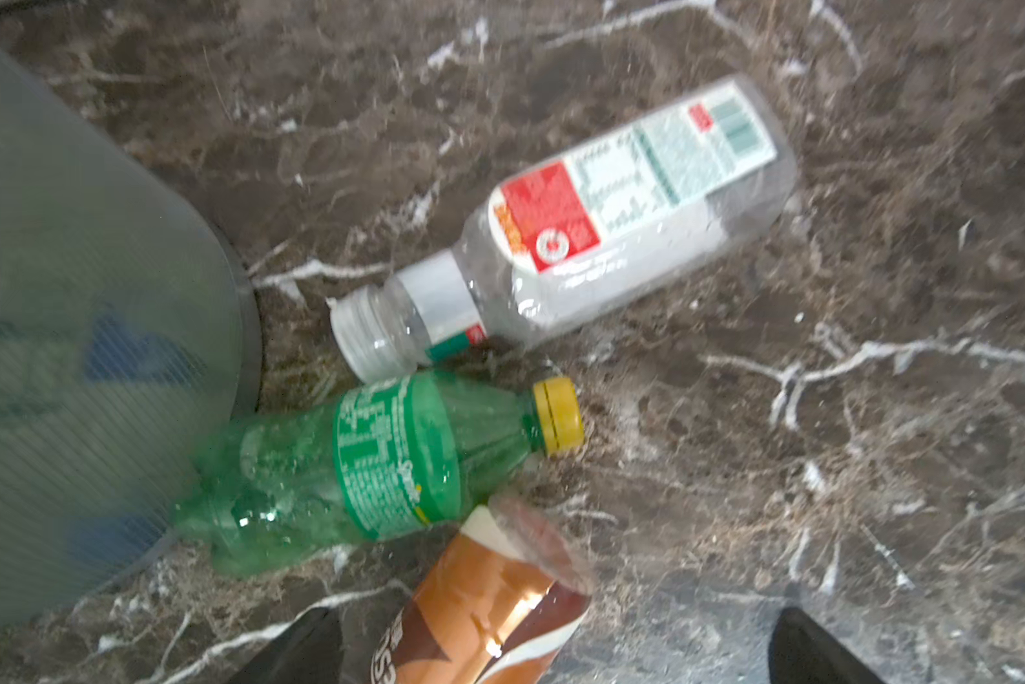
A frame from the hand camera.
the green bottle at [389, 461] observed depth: 0.160 m
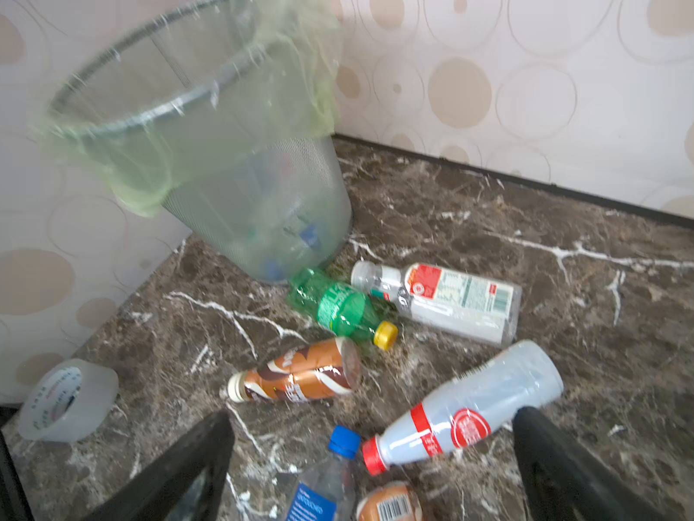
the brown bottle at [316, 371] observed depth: 0.314 m
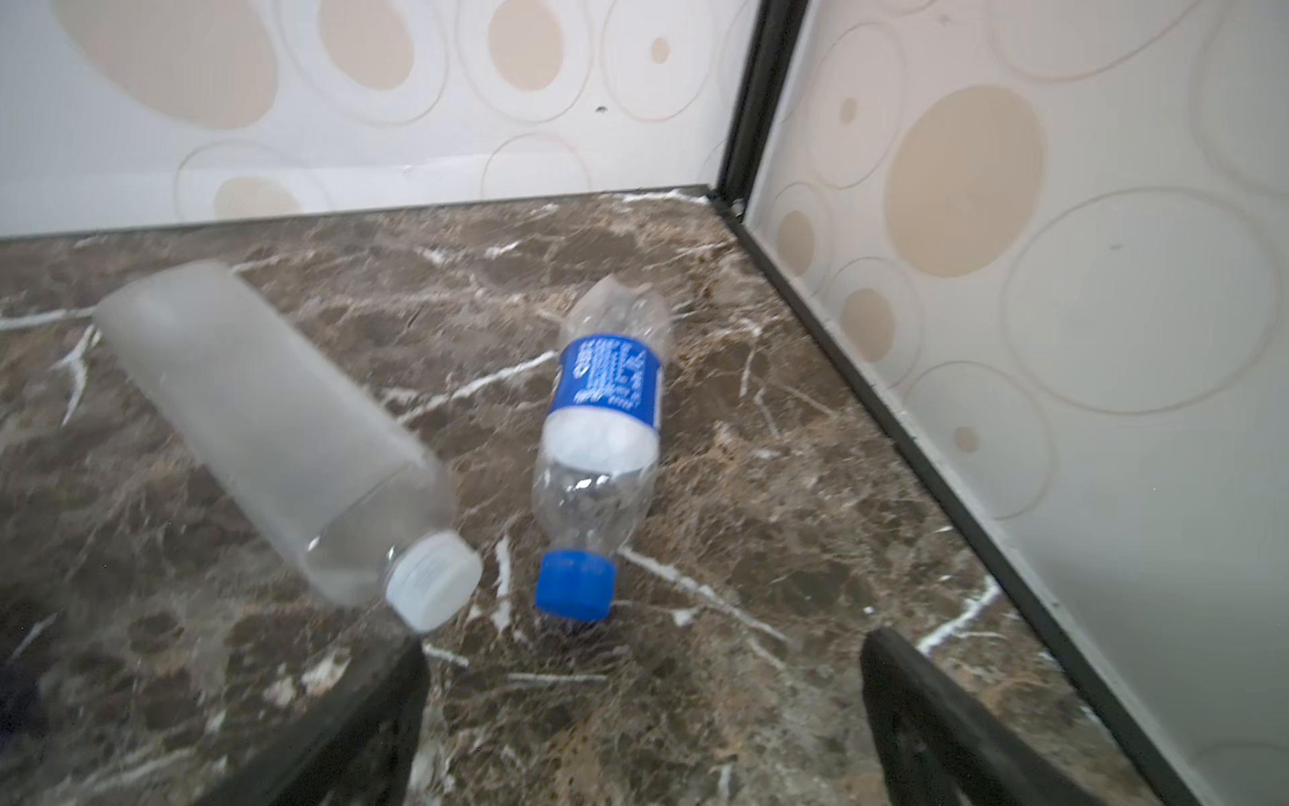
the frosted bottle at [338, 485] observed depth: 0.167 m
